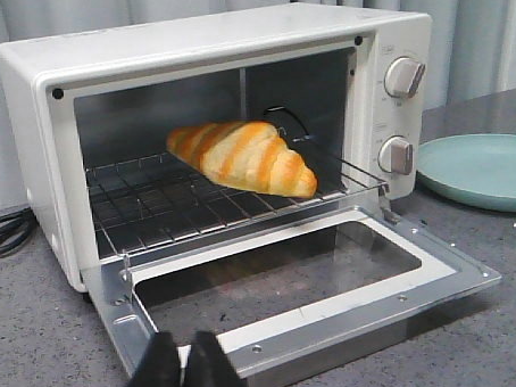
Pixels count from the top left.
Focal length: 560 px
need distance the plate at (493, 172) to the bread at (239, 155)
In cm, please. Leave out the unit.
37.1

Nearer to camera: the plate, or the bread?
bread

the bread broader than 3.7 cm
Write 1 for yes and 0 for no.
1

Find the depth of the oven. In cm, please. Leave out the unit.
48.5

